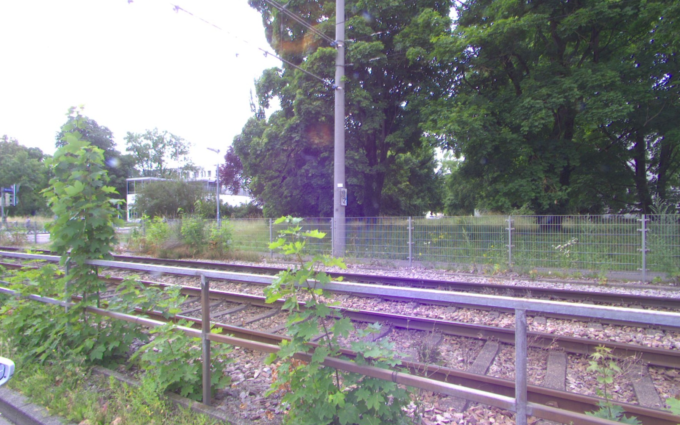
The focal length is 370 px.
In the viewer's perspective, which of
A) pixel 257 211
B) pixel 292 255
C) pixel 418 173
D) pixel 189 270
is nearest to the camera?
pixel 189 270

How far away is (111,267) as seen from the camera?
3.22 m

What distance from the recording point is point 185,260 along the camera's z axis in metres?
12.2

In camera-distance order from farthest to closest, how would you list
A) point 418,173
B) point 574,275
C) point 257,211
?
point 418,173 > point 257,211 > point 574,275

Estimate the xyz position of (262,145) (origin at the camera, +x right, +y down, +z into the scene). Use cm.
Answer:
(-323, -268, 1555)

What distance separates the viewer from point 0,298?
5.25 meters

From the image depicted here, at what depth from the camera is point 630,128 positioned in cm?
1539

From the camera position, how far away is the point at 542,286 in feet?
25.8

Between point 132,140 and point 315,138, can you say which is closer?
point 315,138

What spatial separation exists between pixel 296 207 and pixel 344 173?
5904 millimetres

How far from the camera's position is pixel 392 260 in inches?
433

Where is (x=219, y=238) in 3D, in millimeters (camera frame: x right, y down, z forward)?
(-4168, 873, 12884)

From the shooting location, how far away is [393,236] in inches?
576

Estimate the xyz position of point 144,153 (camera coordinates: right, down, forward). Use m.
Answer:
(-37.93, -11.00, 72.81)

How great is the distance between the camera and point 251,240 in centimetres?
1849

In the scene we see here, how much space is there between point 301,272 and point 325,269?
128cm

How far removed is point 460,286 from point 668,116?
11.0 m

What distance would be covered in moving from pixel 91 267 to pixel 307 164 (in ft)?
47.9

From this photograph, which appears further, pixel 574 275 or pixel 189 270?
pixel 189 270

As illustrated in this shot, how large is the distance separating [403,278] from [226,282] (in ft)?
13.5

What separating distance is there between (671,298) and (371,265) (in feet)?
21.4

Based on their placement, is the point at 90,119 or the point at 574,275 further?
the point at 574,275

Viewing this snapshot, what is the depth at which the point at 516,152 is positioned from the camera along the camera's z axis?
13.6 m
